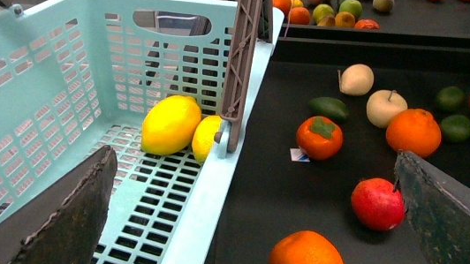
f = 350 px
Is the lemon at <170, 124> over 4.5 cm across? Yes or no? yes
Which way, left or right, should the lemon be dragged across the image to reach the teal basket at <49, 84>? left
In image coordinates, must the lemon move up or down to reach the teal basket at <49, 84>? up
